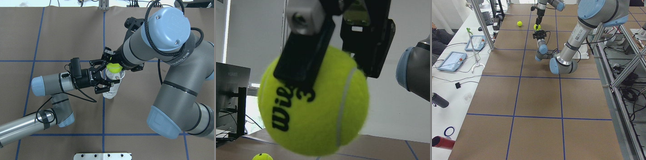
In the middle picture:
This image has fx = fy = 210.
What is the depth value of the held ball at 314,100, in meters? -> approximately 0.105 m
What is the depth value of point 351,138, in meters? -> approximately 0.120 m
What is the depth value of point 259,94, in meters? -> approximately 0.119 m
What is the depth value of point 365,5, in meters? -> approximately 0.144 m
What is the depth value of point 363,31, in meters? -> approximately 0.176 m
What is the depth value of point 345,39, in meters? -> approximately 0.192 m
